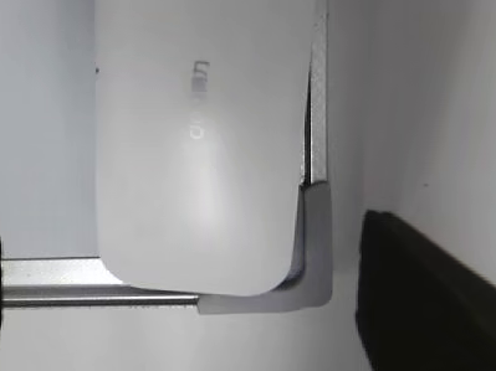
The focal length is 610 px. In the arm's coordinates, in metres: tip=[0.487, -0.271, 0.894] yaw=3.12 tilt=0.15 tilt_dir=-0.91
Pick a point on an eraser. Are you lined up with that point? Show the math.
Eraser: at (205, 63)
Going straight down, the gripper lands at: (193, 148)
Error right in the picture ≈ 0.003 m
Error up in the picture ≈ 0.026 m
Picture right, in the arm's axes = (cos(yaw), sin(yaw)) = (cos(3.12), sin(3.12)) = (-1.000, 0.022)
Picture up, in the arm's axes = (-sin(yaw), cos(yaw)) = (-0.022, -1.000)
Move = error right * picture right + error up * picture up = 0.003 * (-1.000, 0.022) + 0.026 * (-0.022, -1.000) = (-0.004, -0.026) m
Goal = tip + move = (0.487, -0.271) + (-0.004, -0.026) = (0.483, -0.297) m
Length of the move = sqrt((-0.004)^2 + (-0.026)^2) = 0.026 m
Lined up (within 0.02 m)? 0.026 >= 0.02, so no
